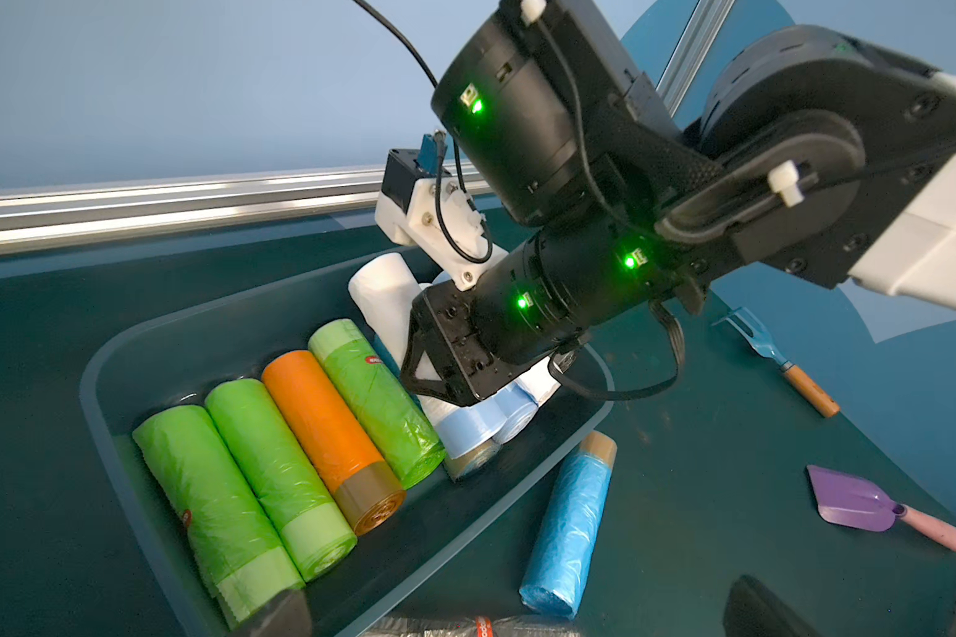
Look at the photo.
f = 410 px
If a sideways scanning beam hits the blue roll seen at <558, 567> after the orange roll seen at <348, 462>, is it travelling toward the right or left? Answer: right
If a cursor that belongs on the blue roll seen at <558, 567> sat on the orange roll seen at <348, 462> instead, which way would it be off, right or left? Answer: left
